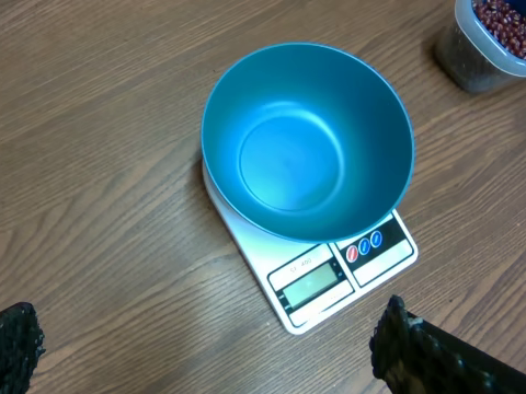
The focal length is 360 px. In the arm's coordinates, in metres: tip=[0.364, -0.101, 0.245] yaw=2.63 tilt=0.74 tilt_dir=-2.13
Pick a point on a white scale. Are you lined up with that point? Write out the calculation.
White scale: pixel (313, 277)
Where the gripper would land if it went straight down: (200, 307)
Error right in the image ≈ 0.103 m
Error up in the image ≈ 0.028 m
Image right, in the arm's axes = (cos(yaw), sin(yaw)) = (cos(2.63), sin(2.63)) = (-0.872, 0.490)
Image up, in the arm's axes = (-sin(yaw), cos(yaw)) = (-0.490, -0.872)
Move = error right · image right + error up · image up = 0.103 · (-0.872, 0.490) + 0.028 · (-0.490, -0.872) = (-0.104, 0.026) m
New position = tip + move = (0.364, -0.101) + (-0.104, 0.026) = (0.260, -0.075) m
Distance to move = √((-0.104)² + 0.026²) = 0.107 m
Lined up (within 0.02 m)? 0.107 ≥ 0.02, so no
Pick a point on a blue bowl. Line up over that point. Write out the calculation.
Blue bowl: pixel (308, 141)
Where the gripper would land if it went straight down: (200, 307)
Error right in the image ≈ 0.100 m
Error up in the image ≈ 0.153 m
Image right, in the arm's axes = (cos(yaw), sin(yaw)) = (cos(2.63), sin(2.63)) = (-0.872, 0.490)
Image up, in the arm's axes = (-sin(yaw), cos(yaw)) = (-0.490, -0.872)
Move = error right · image right + error up · image up = 0.100 · (-0.872, 0.490) + 0.153 · (-0.490, -0.872) = (-0.162, -0.084) m
New position = tip + move = (0.364, -0.101) + (-0.162, -0.084) = (0.202, -0.185) m
Distance to move = √((-0.162)² + (-0.084)²) = 0.182 m
Lined up before moving (within 0.02 m)? 0.182 ≥ 0.02, so no
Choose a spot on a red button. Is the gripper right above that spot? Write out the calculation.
Red button: pixel (352, 252)
Where the gripper would land if it went straight down: (200, 307)
Error right in the image ≈ 0.143 m
Error up in the image ≈ 0.052 m
Image right, in the arm's axes = (cos(yaw), sin(yaw)) = (cos(2.63), sin(2.63)) = (-0.872, 0.490)
Image up, in the arm's axes = (-sin(yaw), cos(yaw)) = (-0.490, -0.872)
Move = error right · image right + error up · image up = 0.143 · (-0.872, 0.490) + 0.052 · (-0.490, -0.872) = (-0.150, 0.025) m
New position = tip + move = (0.364, -0.101) + (-0.150, 0.025) = (0.214, -0.076) m
Distance to move = √((-0.150)² + 0.025²) = 0.152 m
Lined up (within 0.02 m)? 0.152 ≥ 0.02, so no
